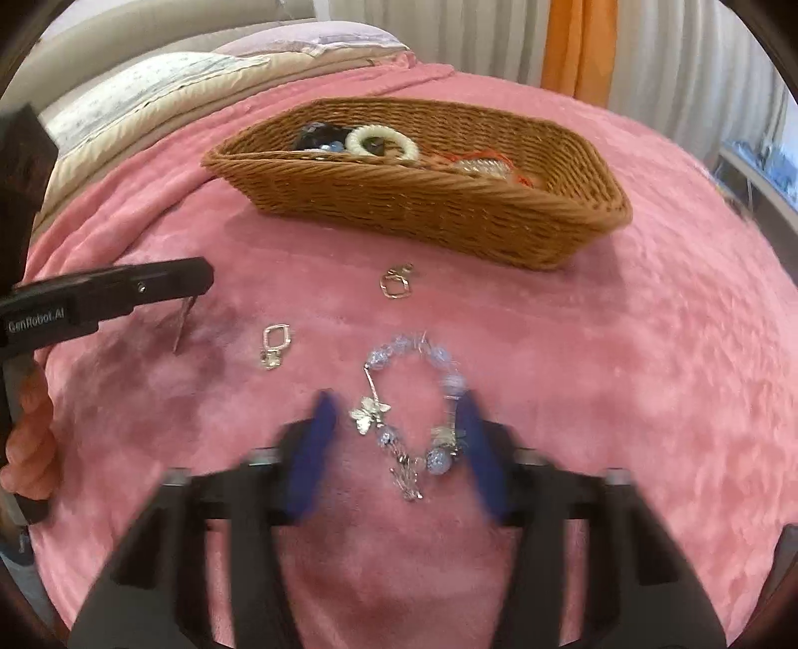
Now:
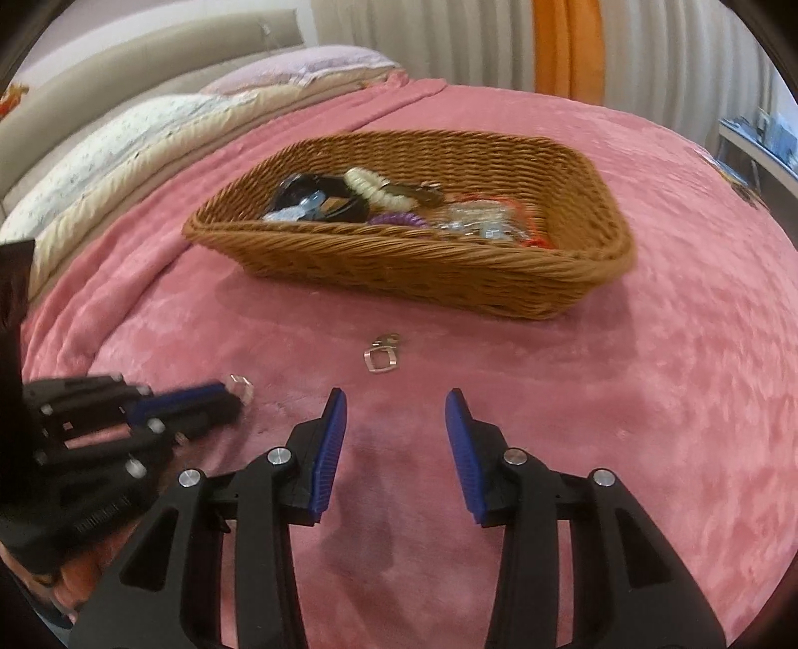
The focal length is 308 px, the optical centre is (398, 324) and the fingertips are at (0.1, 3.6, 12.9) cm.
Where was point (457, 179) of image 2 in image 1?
[466, 148]
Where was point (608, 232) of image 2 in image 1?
[607, 196]
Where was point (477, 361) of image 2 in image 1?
[485, 297]
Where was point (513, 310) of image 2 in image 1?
[519, 256]
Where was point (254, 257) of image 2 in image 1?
[271, 191]
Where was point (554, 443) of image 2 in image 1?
[558, 371]
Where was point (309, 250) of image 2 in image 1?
[330, 178]
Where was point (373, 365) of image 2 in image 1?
[387, 290]
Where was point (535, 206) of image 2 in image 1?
[538, 179]
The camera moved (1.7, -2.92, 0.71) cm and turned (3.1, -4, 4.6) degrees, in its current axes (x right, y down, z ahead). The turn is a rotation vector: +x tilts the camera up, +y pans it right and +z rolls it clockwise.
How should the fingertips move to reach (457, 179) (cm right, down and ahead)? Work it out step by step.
Same point in image 1: (466, 148)
Lens distortion: too large to triangulate
Depth by eye ≈ 25.1 cm
Right of the camera ≈ 5.3 cm
Down from the camera ≈ -13.0 cm
From the fingertips = (right, down, depth) - fingertips = (5.3, -13.0, 25.1) - (0.1, 3.6, 12.9) = (5.2, -16.6, 12.2) cm
Is that point where the fingertips would close? no
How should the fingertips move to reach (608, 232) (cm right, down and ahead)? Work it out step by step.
Same point in image 1: (607, 196)
Lens distortion: too large to triangulate
Depth by eye ≈ 12.3 cm
Right of the camera ≈ 10.6 cm
Down from the camera ≈ -4.6 cm
From the fingertips = (right, down, depth) - fingertips = (10.6, -4.6, 12.3) - (0.1, 3.6, 12.9) = (10.5, -8.2, -0.6) cm
Is that point where the fingertips would close? no
